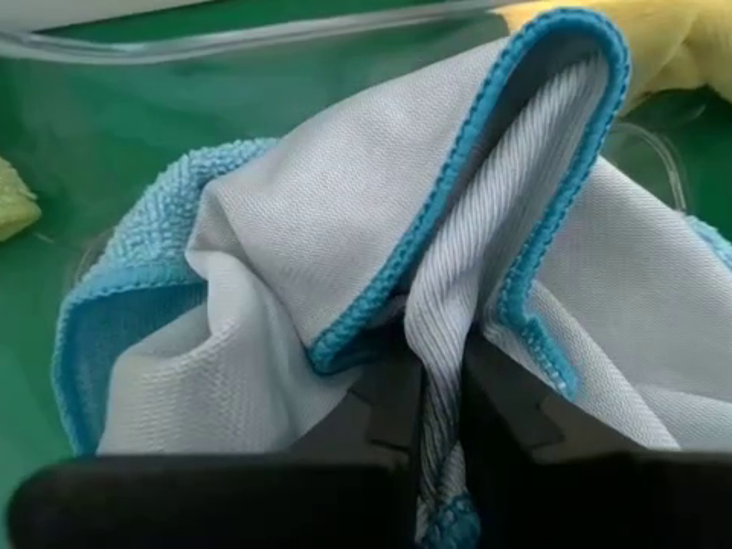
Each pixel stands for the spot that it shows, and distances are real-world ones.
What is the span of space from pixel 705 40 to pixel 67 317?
7.21 inches

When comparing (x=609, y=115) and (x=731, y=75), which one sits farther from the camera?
(x=731, y=75)

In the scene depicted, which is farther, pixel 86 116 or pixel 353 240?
pixel 86 116

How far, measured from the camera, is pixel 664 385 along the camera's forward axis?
11.7 centimetres

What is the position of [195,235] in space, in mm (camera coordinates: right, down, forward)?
(-36, -8, 106)

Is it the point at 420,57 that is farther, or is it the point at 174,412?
the point at 420,57

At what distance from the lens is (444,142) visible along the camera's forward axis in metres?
0.10

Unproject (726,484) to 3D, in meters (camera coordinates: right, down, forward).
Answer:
(0.025, 0.015, 0.034)

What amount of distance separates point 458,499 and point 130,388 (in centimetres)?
5.9

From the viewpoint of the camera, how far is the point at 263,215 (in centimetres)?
10.0

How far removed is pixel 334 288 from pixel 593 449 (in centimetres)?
5.5

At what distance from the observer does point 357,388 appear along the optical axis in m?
0.08

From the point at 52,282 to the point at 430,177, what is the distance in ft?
0.43

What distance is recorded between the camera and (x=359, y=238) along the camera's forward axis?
96mm

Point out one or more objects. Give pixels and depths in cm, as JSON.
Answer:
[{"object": "teal-blue towel", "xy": [356, 261], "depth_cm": 9.6}]

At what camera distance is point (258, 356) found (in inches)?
3.52

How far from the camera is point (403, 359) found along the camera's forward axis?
0.09m

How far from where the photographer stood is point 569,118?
0.09 meters
